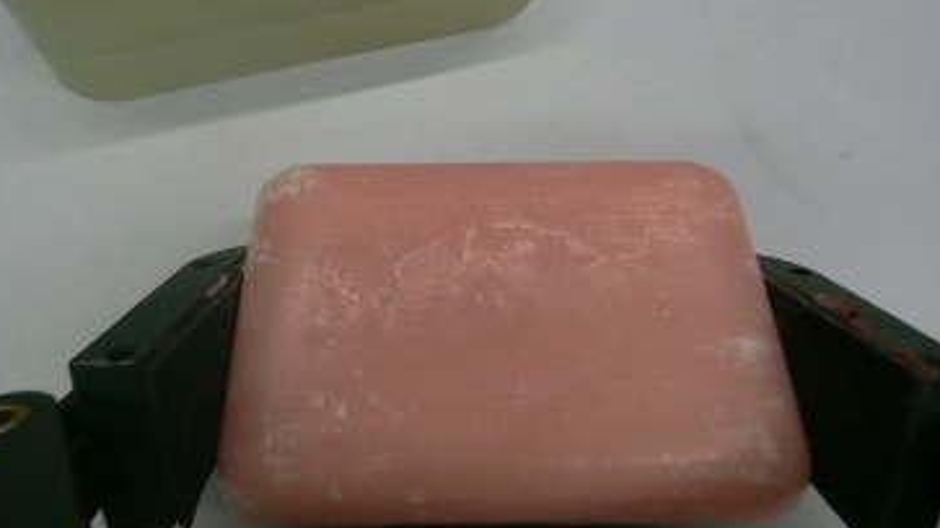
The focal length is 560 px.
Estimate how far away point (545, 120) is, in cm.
12.5
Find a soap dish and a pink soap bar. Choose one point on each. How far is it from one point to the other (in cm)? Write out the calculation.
Soap dish: pixel (154, 14), depth: about 11.5 cm
Pink soap bar: pixel (508, 366), depth: about 6.9 cm
Gap across the image: about 9.1 cm
Depth gap = 11.5 - 6.9 = 4.6 cm
Straight-line distance = sqrt(gap across the image^2 + depth gap^2) = sqrt(9.1^2 + 4.6^2) = 10.2 cm
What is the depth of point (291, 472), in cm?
6.5
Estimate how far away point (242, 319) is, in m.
0.075
